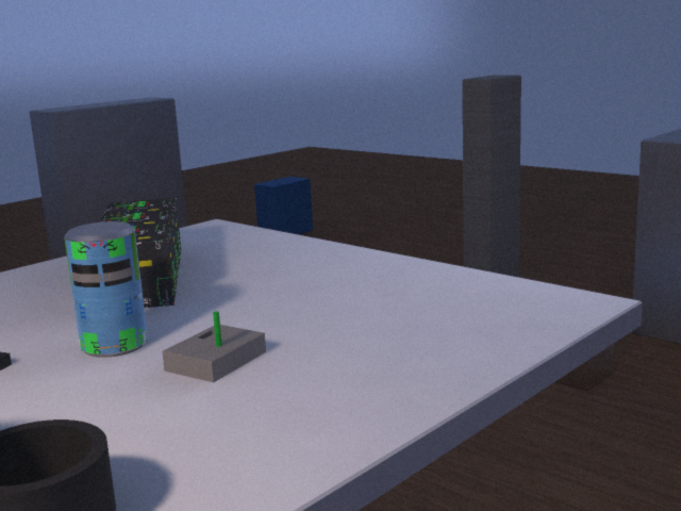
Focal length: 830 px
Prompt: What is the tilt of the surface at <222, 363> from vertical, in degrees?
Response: 1 deg

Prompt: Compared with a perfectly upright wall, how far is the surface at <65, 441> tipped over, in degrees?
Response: 0 deg

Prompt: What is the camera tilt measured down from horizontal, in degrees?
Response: 15 deg

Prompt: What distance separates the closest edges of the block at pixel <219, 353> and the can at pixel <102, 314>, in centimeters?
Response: 6 centimetres

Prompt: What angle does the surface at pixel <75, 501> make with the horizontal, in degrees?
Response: 90 deg

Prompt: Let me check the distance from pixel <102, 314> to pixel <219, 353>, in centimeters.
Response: 13 centimetres

